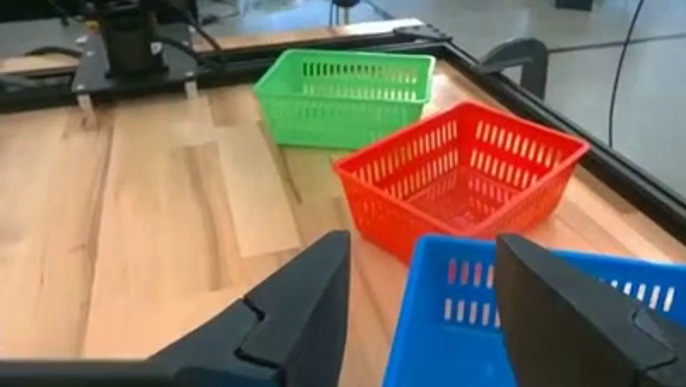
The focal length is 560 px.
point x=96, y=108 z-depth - 58.7 cm
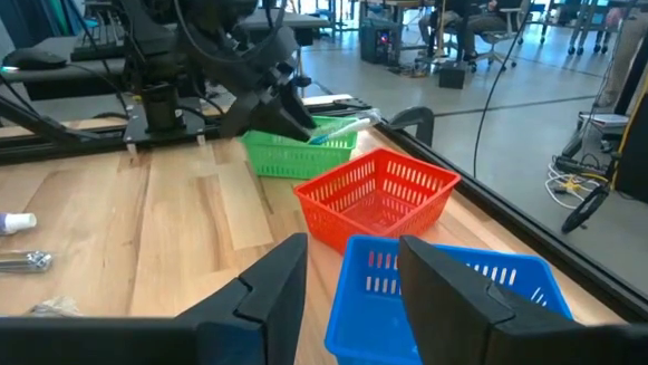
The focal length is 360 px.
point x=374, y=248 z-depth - 29.4 cm
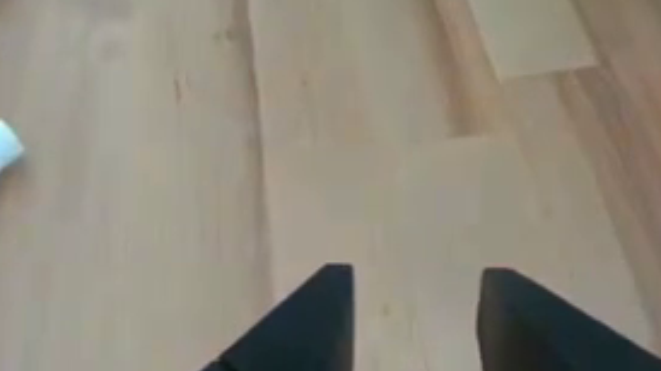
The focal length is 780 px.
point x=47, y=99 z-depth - 31.5 cm
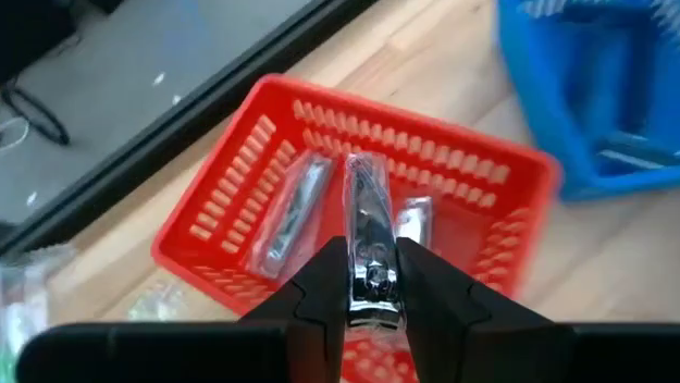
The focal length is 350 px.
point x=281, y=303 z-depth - 6.6 cm
